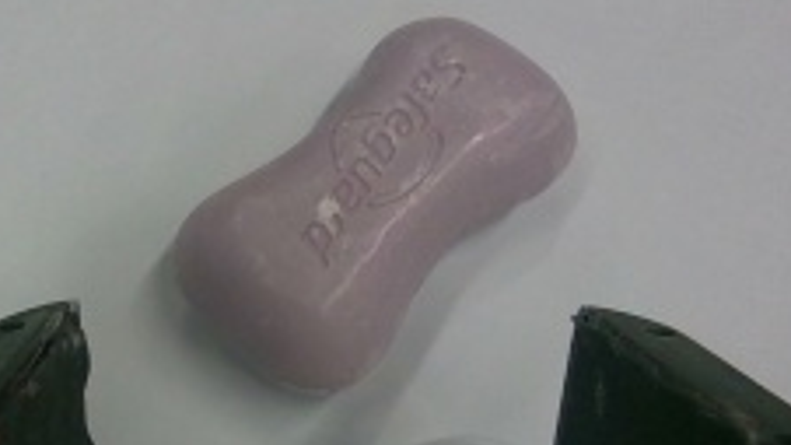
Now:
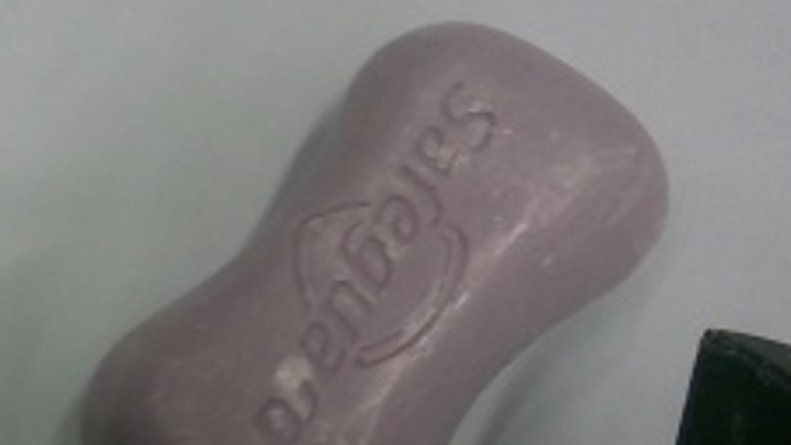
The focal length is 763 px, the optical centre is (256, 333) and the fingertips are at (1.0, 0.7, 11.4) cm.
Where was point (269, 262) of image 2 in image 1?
[315, 144]
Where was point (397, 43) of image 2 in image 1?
[406, 25]
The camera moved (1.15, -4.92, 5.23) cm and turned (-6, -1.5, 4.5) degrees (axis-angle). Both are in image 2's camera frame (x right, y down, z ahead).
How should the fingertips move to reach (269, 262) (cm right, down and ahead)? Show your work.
Same point in image 1: (315, 144)
Lens distortion: small
With the camera's turn undone = (315, 144) rotated by (6, 1.5, -4.5) degrees = (319, 51)
Shift in y = 51 - 262 = -211 px
Pixels from centre = 51 - 333 = -282 px
Depth = (focal length * move down - pixels from centre * move ahead) / shift = (763 * (-4.92) - (-282) * 5.23) / (-211) = (-3753.96 - (-1474.86)) / (-211) = -2279.1 / (-211) = 10.8 cm
Right of the camera = (x - centre x) * depth / focal length = (269 - 256) * 10.8 / 763 = 0.2 cm
Down from the camera = (y - centre y) * depth / focal length = (262 - 333) * 10.8 / 763 = -1.0 cm
From the fingertips = (right, down, depth) - fingertips = (0.2, -1.0, 10.8) - (1.0, 0.7, 11.4) = (-0.8, -1.7, -0.6) cm
Would closing now pinch that exact spot? no
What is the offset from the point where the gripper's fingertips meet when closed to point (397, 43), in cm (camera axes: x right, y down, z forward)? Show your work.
Same point in image 1: (406, 25)
Lens distortion: small
With the camera's turn undone = (406, 25) rotated by (6, 1.5, -4.5) degrees = (406, -87)
Shift in y = -87 - 43 = -130 px
Pixels from centre = -87 - 333 = -420 px
Depth = (focal length * move down - pixels from centre * move ahead) / shift = (763 * (-4.92) - (-420) * 5.23) / (-130) = (-3753.96 - (-2196.6)) / (-130) = -1557.36 / (-130) = 12.0 cm
Right of the camera = (x - centre x) * depth / focal length = (397 - 256) * 12.0 / 763 = 2.2 cm
Down from the camera = (y - centre y) * depth / focal length = (43 - 333) * 12.0 / 763 = -4.6 cm
From the fingertips = (right, down, depth) - fingertips = (2.2, -4.6, 12.0) - (1.0, 0.7, 11.4) = (1.2, -5.3, 0.6) cm
Would closing now pinch that exact spot? no
